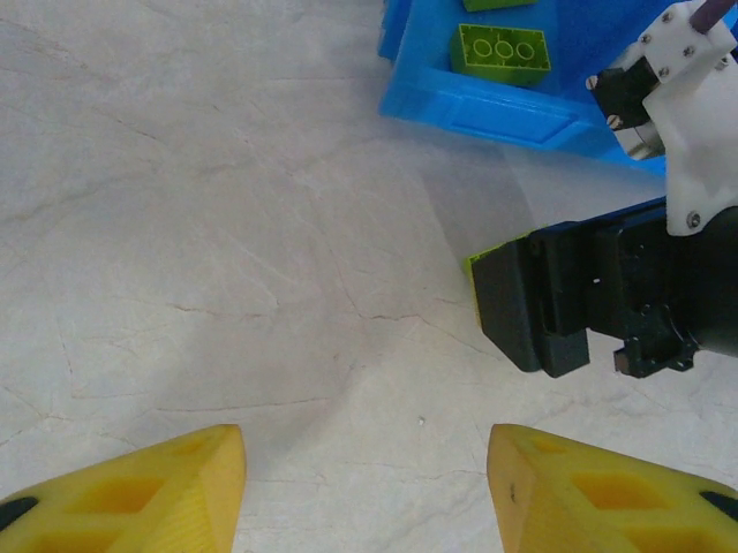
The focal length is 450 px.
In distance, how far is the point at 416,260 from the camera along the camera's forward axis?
280 millimetres

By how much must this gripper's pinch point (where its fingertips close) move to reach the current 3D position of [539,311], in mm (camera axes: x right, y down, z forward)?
(74, -21, 98)

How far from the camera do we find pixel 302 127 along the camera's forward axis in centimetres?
28.4

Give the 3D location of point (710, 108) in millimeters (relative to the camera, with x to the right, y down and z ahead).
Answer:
(118, -57, 151)

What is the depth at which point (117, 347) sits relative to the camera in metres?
0.23

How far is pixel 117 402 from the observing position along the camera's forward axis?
22.6 centimetres

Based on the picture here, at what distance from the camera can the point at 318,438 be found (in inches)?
9.61

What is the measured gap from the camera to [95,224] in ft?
0.80

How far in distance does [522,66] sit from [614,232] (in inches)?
7.84

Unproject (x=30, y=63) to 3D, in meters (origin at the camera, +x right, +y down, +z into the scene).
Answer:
(-0.189, -0.122, 0.255)

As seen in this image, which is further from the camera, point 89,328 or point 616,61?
point 89,328

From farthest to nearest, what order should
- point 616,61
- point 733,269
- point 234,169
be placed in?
1. point 234,169
2. point 616,61
3. point 733,269

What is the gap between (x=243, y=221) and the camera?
262 mm

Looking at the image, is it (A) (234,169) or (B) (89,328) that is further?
(A) (234,169)

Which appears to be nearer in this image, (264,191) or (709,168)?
(709,168)

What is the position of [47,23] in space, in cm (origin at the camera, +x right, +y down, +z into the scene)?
(-18.4, -14.9, 26.3)

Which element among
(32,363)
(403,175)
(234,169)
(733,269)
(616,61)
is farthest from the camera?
(403,175)

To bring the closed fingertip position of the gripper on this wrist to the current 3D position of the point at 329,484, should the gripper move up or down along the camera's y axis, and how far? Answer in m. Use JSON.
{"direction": "down", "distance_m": 0.075}

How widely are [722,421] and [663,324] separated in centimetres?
20.3

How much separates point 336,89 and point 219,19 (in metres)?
0.09

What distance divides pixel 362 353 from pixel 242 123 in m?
0.16

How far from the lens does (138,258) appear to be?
24.5cm

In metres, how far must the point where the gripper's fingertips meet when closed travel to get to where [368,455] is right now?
0.17

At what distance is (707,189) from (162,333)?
0.814ft

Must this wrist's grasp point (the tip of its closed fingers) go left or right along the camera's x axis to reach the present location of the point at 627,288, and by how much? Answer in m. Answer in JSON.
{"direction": "right", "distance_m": 0.095}

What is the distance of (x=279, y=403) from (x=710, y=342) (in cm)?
19.5

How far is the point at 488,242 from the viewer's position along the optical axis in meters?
0.29
